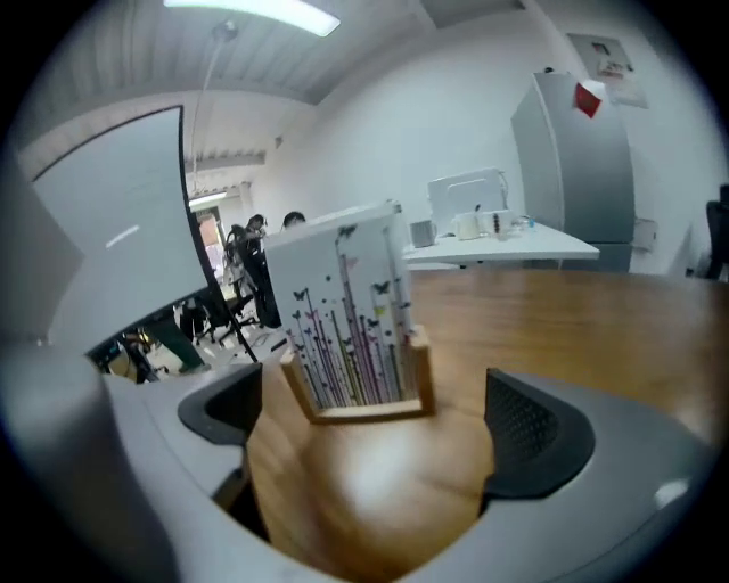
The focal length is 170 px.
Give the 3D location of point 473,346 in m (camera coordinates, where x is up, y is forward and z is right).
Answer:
(-0.064, 0.170, 0.120)

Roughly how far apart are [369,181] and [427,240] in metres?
1.484

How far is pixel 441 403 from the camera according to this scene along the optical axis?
0.124 metres

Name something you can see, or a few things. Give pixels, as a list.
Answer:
- card holder [349,331]

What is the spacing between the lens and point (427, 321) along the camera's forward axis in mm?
238

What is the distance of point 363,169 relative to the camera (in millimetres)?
1662

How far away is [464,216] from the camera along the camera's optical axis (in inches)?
21.82

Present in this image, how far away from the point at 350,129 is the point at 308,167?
92.3 cm

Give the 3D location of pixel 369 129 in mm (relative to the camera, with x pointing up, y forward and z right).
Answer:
(1673, 1411, 40)

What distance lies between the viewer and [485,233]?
53.0cm

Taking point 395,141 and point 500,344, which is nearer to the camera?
point 500,344

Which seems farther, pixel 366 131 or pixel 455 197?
pixel 366 131

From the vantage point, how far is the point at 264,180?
3.079 meters

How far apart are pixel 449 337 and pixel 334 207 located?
2.324 metres

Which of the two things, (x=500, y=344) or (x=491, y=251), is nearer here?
(x=500, y=344)

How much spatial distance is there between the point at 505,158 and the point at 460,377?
5.180 ft

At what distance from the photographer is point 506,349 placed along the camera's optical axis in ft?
0.488

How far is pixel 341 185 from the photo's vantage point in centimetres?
193.7
